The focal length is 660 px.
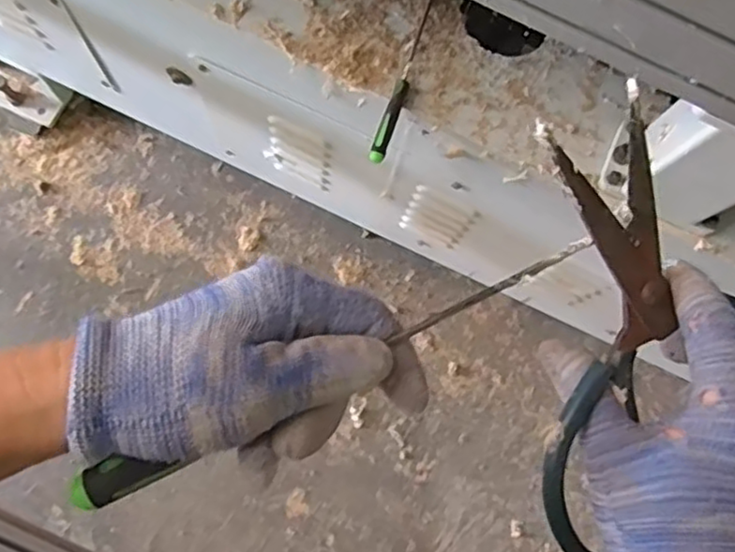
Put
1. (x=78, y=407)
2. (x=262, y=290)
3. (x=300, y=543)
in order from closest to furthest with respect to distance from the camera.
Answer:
1. (x=78, y=407)
2. (x=262, y=290)
3. (x=300, y=543)

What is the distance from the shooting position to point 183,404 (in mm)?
212

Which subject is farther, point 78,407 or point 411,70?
point 411,70

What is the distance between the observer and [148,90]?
4.147 feet

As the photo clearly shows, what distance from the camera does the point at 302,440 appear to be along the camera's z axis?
0.230 m

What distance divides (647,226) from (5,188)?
1.247 meters

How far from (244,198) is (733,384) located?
107.7cm

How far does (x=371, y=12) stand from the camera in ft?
2.201

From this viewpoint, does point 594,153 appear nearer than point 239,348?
No

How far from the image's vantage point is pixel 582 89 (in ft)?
2.200

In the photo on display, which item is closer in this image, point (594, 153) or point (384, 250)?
point (594, 153)

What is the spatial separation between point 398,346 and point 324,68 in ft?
1.532

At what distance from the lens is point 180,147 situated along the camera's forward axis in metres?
1.276

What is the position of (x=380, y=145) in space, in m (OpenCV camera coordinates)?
(0.013, -0.126, 0.635)

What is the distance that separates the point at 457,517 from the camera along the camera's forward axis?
1128mm

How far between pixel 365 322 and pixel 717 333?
138 millimetres

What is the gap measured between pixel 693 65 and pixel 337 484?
2.987 feet

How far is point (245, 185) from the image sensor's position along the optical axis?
1.245 meters

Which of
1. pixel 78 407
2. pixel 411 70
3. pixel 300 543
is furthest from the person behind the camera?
pixel 300 543

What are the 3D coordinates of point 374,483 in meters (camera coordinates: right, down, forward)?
(0.013, 0.359, 1.150)

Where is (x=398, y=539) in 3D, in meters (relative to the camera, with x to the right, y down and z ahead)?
(0.055, 0.449, 1.133)

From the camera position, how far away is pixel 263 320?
0.228 meters

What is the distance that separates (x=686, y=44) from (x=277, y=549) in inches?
39.25
